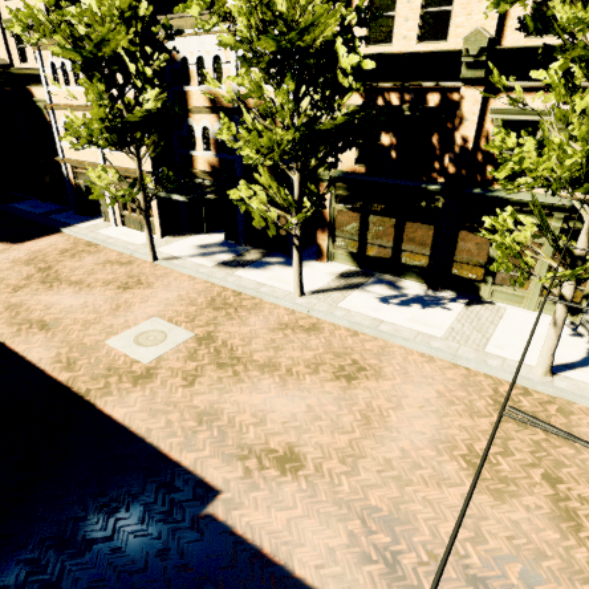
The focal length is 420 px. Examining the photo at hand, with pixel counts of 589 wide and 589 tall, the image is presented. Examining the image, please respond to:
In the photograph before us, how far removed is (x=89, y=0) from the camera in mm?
15416

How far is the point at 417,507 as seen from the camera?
327 inches

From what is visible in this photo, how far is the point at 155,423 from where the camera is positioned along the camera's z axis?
1008 centimetres

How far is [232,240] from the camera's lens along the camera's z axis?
21.6m

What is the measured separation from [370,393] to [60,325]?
10569 mm

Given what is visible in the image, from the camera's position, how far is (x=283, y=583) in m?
6.90

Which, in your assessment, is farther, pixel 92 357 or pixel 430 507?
pixel 92 357

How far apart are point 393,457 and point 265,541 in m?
3.41

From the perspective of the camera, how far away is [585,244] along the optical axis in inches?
418

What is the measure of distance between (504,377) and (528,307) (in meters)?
4.36

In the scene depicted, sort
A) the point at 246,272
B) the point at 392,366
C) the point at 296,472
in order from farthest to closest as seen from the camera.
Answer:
the point at 246,272
the point at 392,366
the point at 296,472

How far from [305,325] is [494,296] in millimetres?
7046

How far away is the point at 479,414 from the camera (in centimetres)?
1075

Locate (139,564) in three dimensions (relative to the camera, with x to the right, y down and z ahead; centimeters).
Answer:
(-269, 469, 705)

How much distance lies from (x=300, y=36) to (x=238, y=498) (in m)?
11.0

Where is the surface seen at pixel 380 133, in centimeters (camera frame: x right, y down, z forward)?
(313, -595, 1620)

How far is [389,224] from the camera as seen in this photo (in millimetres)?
17142

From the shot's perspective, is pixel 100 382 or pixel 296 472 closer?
pixel 296 472

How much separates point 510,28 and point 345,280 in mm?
9411

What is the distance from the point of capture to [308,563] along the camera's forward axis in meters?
7.22

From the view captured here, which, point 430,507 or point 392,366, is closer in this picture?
point 430,507

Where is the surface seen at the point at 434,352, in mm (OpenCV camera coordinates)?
(4166, 1765, 12980)

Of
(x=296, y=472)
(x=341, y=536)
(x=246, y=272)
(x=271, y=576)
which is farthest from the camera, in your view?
(x=246, y=272)
